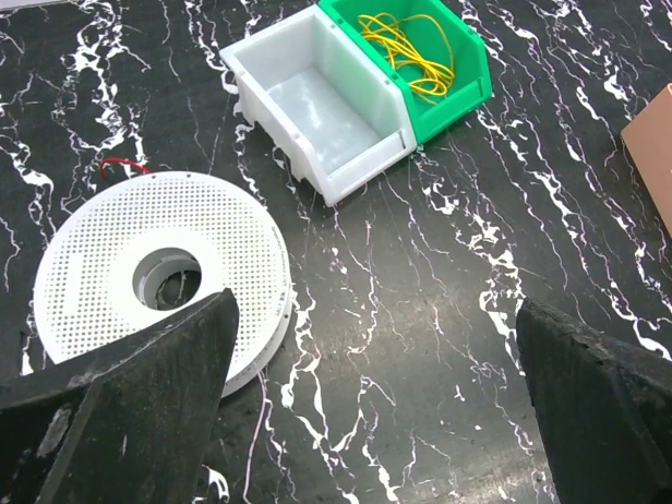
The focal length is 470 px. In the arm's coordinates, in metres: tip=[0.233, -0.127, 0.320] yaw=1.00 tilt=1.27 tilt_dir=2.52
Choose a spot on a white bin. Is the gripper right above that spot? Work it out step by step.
White bin: pixel (320, 97)
Spot straight below the gripper: (328, 392)
Offset right in the image ≈ -0.023 m
Offset up in the image ≈ 0.328 m
Image right, in the arm's axes = (cos(yaw), sin(yaw)) = (cos(1.00), sin(1.00)) = (0.540, 0.841)
Image up, in the arm's axes = (-sin(yaw), cos(yaw)) = (-0.841, 0.540)
Move = offset right × image right + offset up × image up = -0.023 × (0.540, 0.841) + 0.328 × (-0.841, 0.540) = (-0.288, 0.158) m
New position = tip + move = (0.233, -0.127) + (-0.288, 0.158) = (-0.055, 0.031) m
Length of the move = √((-0.288)² + 0.158²) = 0.328 m
Lined up (within 0.02 m)? 0.328 ≥ 0.02, so no
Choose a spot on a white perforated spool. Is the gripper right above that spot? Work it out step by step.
White perforated spool: pixel (176, 210)
Spot straight below the gripper: (328, 392)
Offset right in the image ≈ -0.141 m
Offset up in the image ≈ 0.144 m
Image right, in the arm's axes = (cos(yaw), sin(yaw)) = (cos(1.00), sin(1.00)) = (0.540, 0.841)
Image up, in the arm's axes = (-sin(yaw), cos(yaw)) = (-0.841, 0.540)
Move = offset right × image right + offset up × image up = -0.141 × (0.540, 0.841) + 0.144 × (-0.841, 0.540) = (-0.197, -0.041) m
New position = tip + move = (0.233, -0.127) + (-0.197, -0.041) = (0.036, -0.168) m
Length of the move = √((-0.197)² + (-0.041)²) = 0.201 m
Lined up (within 0.02 m)? 0.201 ≥ 0.02, so no
